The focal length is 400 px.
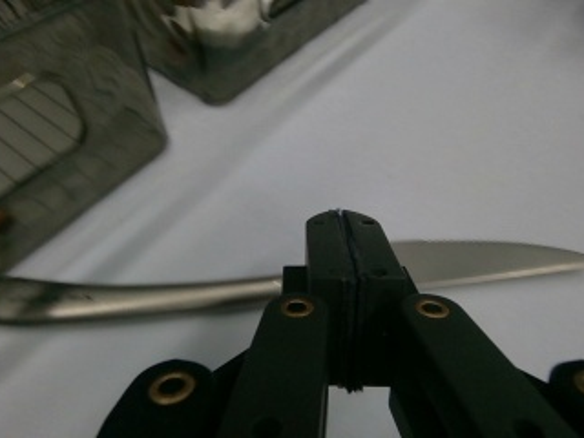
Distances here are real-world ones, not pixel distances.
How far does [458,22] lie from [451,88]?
6.8cm

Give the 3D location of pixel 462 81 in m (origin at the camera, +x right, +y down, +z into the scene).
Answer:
(0.097, -0.078, 0.221)

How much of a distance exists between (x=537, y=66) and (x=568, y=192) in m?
0.095

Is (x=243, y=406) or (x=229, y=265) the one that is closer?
(x=243, y=406)

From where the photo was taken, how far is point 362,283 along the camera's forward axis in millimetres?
74

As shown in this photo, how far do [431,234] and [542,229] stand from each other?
0.167 feet

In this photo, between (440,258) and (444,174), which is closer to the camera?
(440,258)

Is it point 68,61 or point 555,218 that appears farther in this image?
point 555,218

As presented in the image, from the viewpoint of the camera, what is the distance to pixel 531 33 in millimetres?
249

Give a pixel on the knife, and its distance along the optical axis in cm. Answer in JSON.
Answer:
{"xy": [482, 261], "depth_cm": 15.3}

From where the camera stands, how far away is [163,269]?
0.155m

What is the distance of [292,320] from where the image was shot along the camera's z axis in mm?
65

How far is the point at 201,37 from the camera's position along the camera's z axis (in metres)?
0.172

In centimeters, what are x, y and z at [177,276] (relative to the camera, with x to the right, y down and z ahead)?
(-4.4, 2.2, 15.3)

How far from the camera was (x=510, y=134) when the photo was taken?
200 mm

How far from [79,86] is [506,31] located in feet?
0.827

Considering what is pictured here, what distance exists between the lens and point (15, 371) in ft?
0.439

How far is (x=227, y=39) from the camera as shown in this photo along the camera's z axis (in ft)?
0.585
